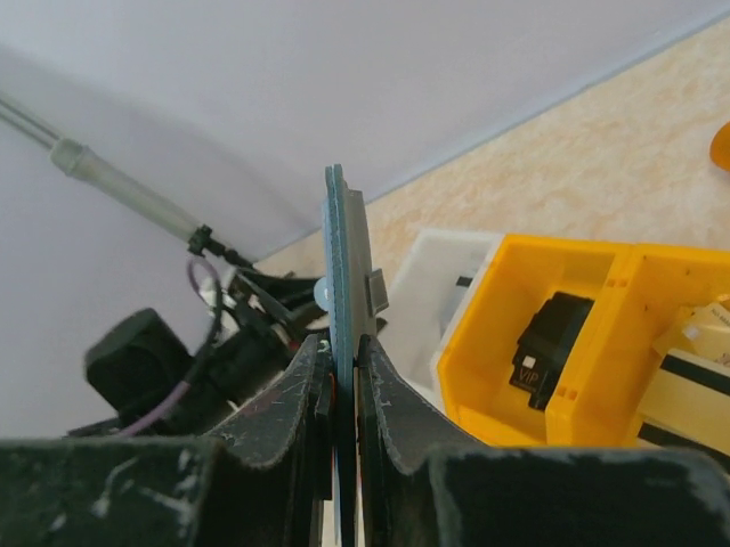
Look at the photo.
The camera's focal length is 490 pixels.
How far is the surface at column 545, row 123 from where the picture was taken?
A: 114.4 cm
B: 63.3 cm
B
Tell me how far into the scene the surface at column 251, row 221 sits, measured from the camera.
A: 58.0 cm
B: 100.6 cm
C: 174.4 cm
B
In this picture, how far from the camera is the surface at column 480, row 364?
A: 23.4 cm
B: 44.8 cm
B
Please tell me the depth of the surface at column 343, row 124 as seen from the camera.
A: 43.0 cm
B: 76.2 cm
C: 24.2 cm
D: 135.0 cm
B
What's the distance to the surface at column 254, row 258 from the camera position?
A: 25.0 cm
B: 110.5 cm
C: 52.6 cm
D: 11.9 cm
B
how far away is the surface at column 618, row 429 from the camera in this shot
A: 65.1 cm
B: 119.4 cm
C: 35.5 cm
C
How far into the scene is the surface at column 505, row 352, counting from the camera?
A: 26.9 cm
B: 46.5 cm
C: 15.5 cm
B
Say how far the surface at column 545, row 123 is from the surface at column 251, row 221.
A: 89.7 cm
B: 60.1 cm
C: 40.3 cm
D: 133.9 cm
B
